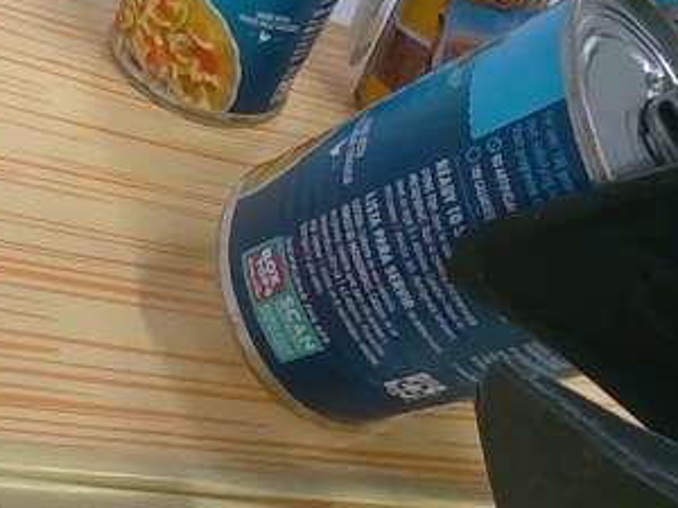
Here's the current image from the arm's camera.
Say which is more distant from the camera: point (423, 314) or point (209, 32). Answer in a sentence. That would be point (209, 32).
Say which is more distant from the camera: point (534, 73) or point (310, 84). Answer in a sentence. That would be point (310, 84).
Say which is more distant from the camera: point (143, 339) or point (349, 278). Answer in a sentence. That would be point (143, 339).
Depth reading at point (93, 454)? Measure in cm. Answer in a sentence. I'd say 20.6 cm.
